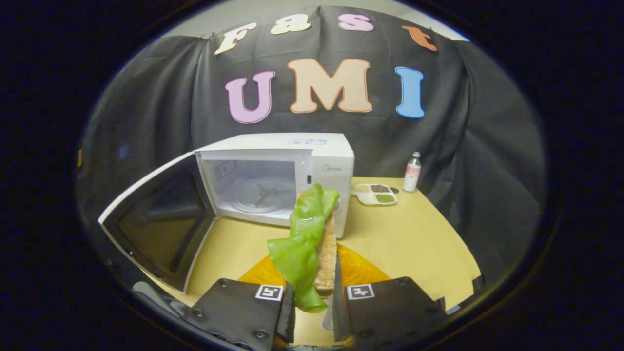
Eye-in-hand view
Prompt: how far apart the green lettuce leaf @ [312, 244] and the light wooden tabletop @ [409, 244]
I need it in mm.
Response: 406

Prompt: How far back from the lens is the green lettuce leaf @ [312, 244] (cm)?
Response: 9.9

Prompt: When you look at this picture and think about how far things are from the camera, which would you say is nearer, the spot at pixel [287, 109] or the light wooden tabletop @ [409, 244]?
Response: light wooden tabletop @ [409, 244]

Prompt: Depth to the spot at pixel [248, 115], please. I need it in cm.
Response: 67.6

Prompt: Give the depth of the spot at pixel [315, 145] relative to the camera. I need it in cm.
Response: 34.7

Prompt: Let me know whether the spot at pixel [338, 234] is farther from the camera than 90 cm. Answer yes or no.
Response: No.

